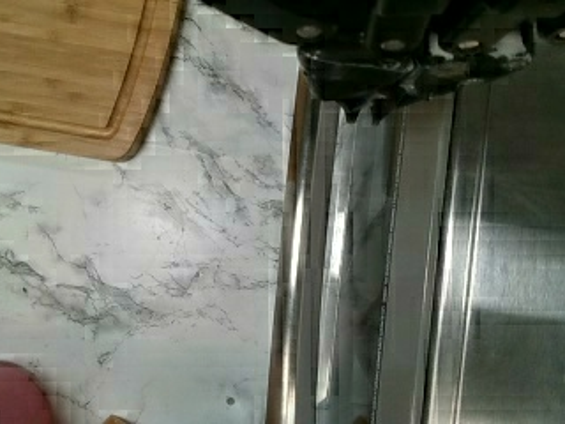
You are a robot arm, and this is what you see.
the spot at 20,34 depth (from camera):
0.412m
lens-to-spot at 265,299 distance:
0.429m
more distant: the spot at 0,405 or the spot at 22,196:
the spot at 22,196
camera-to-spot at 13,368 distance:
0.421m
